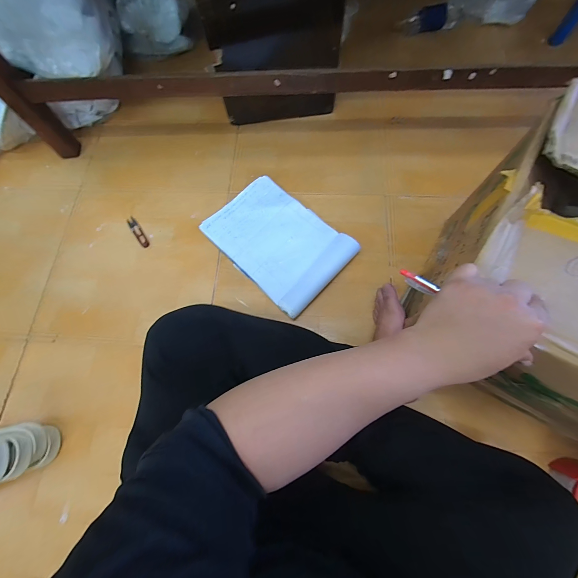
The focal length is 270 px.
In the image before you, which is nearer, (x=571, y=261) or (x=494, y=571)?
(x=571, y=261)

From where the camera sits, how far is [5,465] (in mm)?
432

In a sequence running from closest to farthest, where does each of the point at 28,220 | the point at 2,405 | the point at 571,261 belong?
1. the point at 571,261
2. the point at 2,405
3. the point at 28,220

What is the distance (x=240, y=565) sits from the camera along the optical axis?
6.72 inches

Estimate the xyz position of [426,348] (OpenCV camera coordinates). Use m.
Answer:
(0.125, 0.054, 0.242)

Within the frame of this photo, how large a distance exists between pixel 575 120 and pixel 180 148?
813 mm

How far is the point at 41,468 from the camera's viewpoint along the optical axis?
19.23 inches

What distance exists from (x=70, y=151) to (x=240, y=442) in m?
0.905

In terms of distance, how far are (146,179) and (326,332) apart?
633 millimetres

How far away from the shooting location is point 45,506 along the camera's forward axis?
0.484m

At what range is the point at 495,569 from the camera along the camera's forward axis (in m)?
0.364

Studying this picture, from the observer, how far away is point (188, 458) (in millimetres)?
189

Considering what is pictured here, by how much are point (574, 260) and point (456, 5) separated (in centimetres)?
99.4

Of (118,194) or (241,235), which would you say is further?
(118,194)

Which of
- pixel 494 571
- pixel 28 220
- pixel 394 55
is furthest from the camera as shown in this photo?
pixel 394 55

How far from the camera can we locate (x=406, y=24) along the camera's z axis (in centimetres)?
83.2

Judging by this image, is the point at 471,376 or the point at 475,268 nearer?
the point at 471,376

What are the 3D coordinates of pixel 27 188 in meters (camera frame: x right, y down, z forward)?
(-0.718, -0.277, 0.744)

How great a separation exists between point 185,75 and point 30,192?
0.546m

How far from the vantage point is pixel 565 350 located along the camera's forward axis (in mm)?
256

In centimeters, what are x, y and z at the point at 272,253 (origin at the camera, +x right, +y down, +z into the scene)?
(-3.7, -8.3, 62.4)

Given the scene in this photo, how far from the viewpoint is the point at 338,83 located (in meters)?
0.564

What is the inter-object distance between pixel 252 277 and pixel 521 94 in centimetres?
88.6
